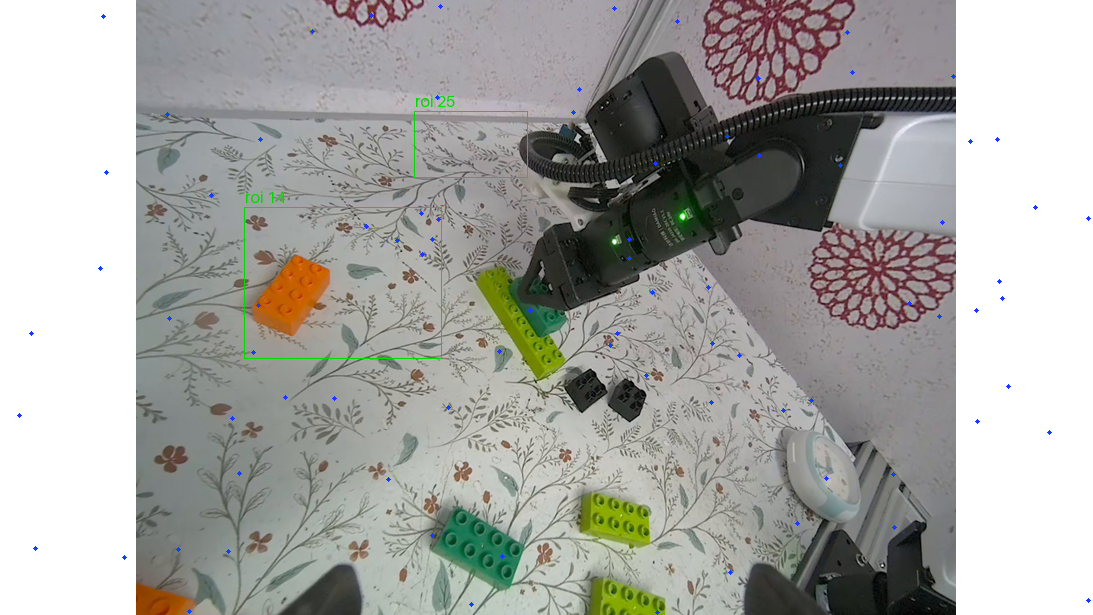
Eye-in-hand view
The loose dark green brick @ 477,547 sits 23.6 cm from the gripper's fingertips.
